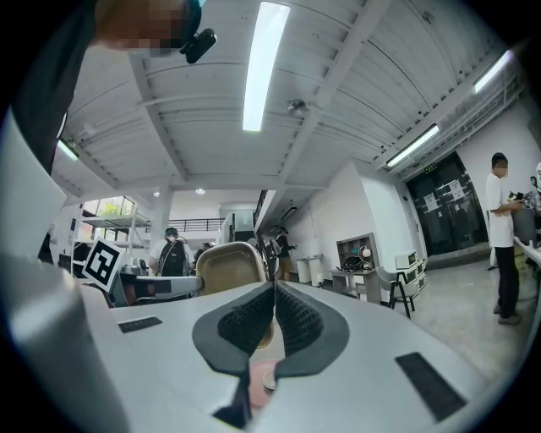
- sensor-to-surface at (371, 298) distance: 1.61 metres
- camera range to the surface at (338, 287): 2.48 metres
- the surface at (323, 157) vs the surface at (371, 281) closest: the surface at (371, 281)
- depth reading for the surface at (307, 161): 2.58 metres
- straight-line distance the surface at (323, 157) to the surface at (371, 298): 2.83 metres
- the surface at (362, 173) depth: 2.34 metres
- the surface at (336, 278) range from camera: 2.52 metres
